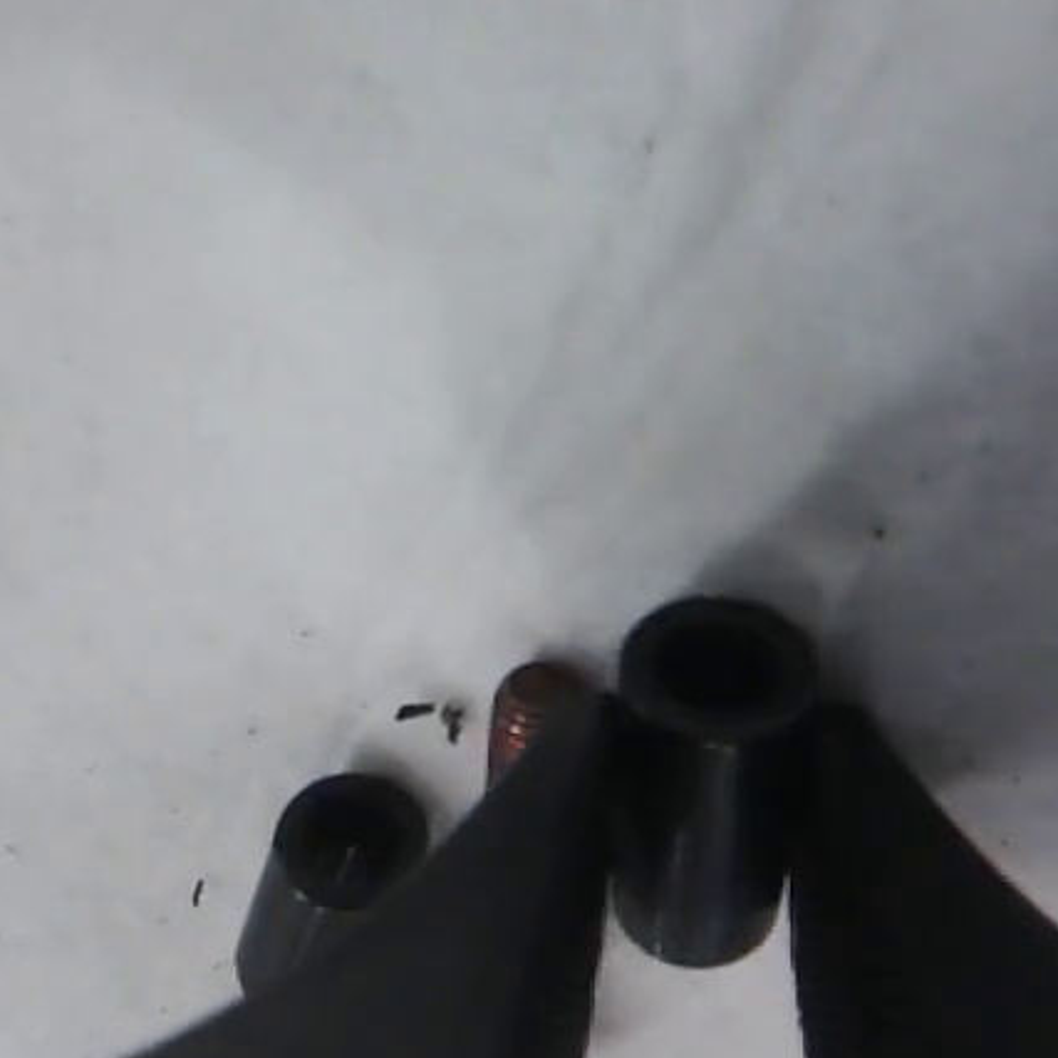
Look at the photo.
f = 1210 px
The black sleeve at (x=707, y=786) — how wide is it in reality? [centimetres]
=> Just about 1.5 cm.
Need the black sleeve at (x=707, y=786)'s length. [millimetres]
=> It measures roughly 36 mm.
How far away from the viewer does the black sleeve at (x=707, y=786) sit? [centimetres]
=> The depth is 10.1 cm.
